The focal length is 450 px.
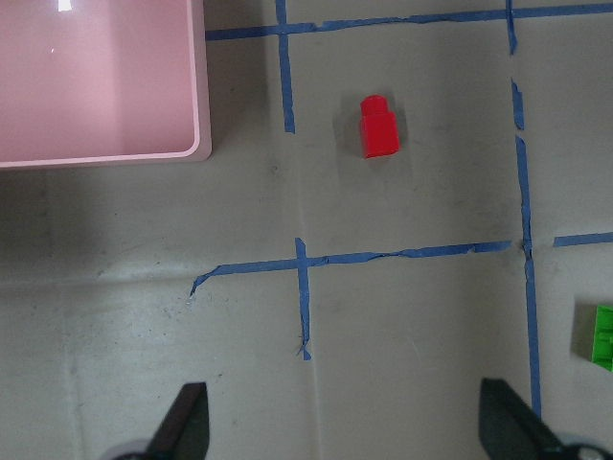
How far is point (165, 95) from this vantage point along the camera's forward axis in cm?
45.0

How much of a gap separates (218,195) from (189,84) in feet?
0.376

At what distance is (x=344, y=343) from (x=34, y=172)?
1.190 ft

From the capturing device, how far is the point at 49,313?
18.02 inches

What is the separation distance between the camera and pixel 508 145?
46.4 cm

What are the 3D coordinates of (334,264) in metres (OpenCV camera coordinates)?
(0.027, 0.036, 0.463)

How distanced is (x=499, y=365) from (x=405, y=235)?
0.172 meters

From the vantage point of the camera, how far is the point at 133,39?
0.447 m

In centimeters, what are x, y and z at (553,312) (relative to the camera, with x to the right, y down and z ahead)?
(25.9, 8.8, 47.1)

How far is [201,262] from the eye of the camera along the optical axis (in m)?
0.460

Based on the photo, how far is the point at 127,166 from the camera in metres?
0.454

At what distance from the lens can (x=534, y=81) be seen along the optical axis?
1.516 ft

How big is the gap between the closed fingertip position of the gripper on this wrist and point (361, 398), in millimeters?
334

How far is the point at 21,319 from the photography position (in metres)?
0.457

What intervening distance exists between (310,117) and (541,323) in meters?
0.326

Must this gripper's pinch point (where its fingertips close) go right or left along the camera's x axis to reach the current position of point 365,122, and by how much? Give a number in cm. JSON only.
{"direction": "right", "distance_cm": 4.3}

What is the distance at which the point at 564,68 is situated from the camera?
462 millimetres

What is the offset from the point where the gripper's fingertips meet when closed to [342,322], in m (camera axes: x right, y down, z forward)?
(0.024, 0.039, 0.306)

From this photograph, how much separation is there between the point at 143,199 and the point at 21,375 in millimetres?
222

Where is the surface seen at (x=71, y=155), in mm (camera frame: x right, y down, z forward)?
(-240, -75, 450)

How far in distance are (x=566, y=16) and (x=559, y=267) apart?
0.262m

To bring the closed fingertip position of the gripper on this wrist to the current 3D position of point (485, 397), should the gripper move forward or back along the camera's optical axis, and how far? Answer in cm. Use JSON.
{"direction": "back", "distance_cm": 2.0}
